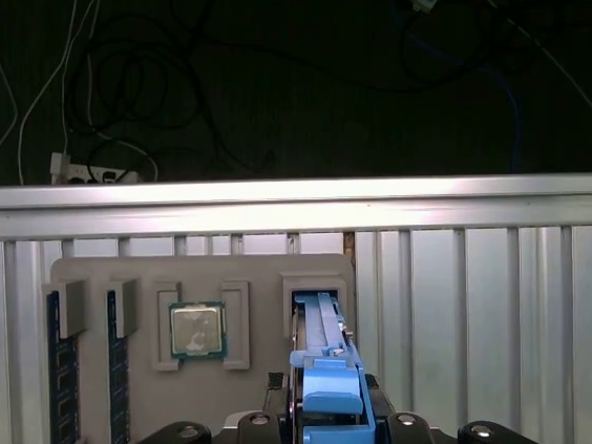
the spot at pixel x=574, y=300/the disk @ x=318, y=330 farther from lens: the spot at pixel x=574, y=300
the spot at pixel x=72, y=174/the processor chip @ x=197, y=330 closer to camera: the processor chip @ x=197, y=330
the spot at pixel x=93, y=266 z-depth: 0.29 m
Euclidean distance the processor chip @ x=197, y=330 to the grey fixture plate @ x=252, y=278: 0.05 m
